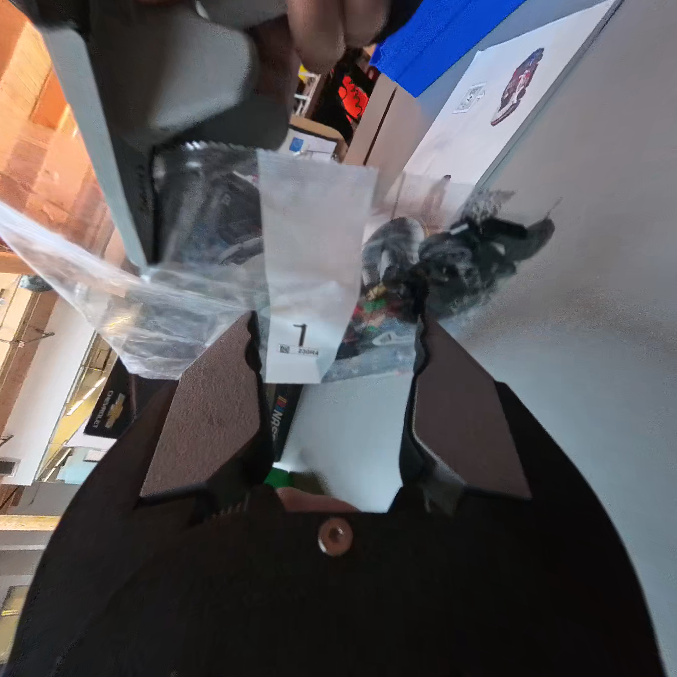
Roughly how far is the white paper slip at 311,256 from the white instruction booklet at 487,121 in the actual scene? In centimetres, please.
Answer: 35.8 centimetres.
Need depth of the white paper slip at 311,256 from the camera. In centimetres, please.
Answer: 11.2 centimetres.
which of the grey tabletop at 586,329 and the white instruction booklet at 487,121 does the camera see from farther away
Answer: The white instruction booklet.
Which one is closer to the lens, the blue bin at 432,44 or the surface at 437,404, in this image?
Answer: The surface at 437,404.
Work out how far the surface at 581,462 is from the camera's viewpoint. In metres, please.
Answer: 0.161 metres.
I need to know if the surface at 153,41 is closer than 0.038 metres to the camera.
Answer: No.
